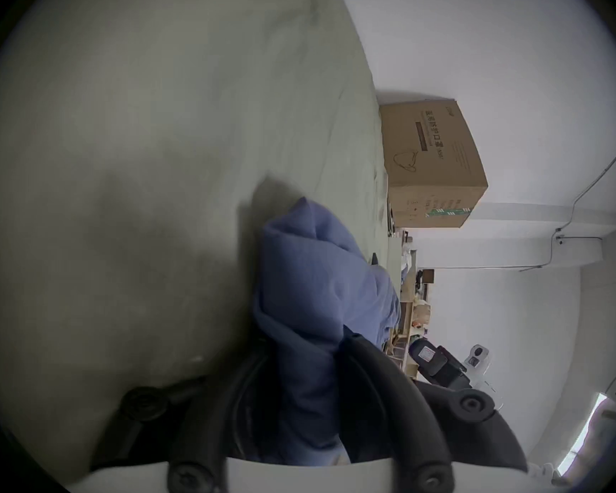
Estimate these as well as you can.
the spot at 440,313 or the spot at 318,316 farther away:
the spot at 440,313
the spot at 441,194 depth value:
2.6ft
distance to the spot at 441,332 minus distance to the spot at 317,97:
7.0ft
